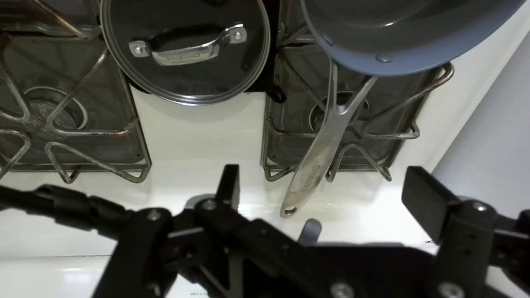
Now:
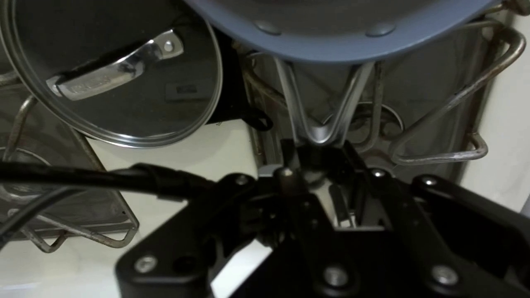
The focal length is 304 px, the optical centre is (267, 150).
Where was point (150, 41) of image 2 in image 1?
[225, 30]
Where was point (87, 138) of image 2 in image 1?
[135, 89]
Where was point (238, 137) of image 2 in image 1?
[257, 104]
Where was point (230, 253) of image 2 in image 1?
on the gripper
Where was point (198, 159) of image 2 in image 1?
[220, 117]
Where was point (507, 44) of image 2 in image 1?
[443, 69]
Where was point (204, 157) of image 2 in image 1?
[226, 116]
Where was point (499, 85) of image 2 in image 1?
[433, 94]
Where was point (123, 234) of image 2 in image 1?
[138, 173]
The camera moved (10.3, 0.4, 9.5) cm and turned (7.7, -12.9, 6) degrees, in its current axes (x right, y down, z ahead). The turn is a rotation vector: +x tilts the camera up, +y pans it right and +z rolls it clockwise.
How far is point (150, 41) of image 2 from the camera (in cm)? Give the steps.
Same point in image 1: (225, 30)
Lens distortion: small
Without the rotation = (225, 30) rotated by (-7.7, 12.9, -6) degrees = (284, 77)
Shift in x = 284 − 150 = 134 px
Pixels from centre = 284 − 267 = 17 px
Depth = (focal length × move right − pixels from centre × move ahead) ÷ shift = (304 × 10.3 − 17 × 9.5) ÷ 134 = (3131.2 − 161.5) ÷ 134 = 2969.7 ÷ 134 = 22.2 cm
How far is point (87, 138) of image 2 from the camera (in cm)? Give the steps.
Same point in image 1: (135, 89)
Lens distortion: small
Without the rotation = (135, 89) rotated by (-7.7, 12.9, -6) degrees = (208, 143)
Shift in x = 208 − 87 = 121 px
Pixels from centre = 208 − 267 = -59 px
Depth = (focal length × move right − pixels from centre × move ahead) ÷ shift = (304 × 10.3 − (-59) × 9.5) ÷ 121 = (3131.2 − (-560.5)) ÷ 121 = 3691.7 ÷ 121 = 30.5 cm
